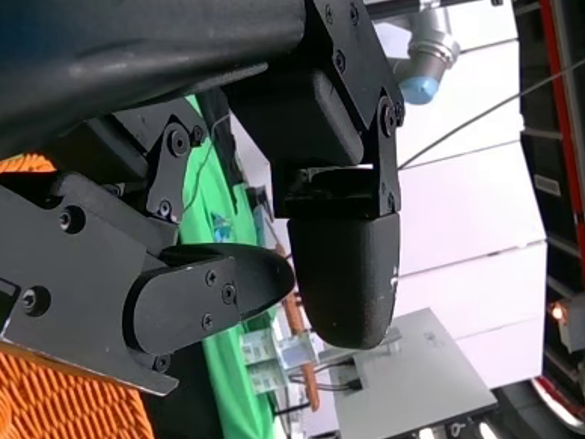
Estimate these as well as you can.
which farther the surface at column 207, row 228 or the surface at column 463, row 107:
the surface at column 463, row 107
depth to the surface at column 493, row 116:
2.00 m
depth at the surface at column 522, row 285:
2.24 m
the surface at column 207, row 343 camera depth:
0.97 m
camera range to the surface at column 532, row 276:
2.23 m
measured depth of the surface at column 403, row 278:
2.21 m
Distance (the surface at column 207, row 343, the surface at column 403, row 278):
1.36 m
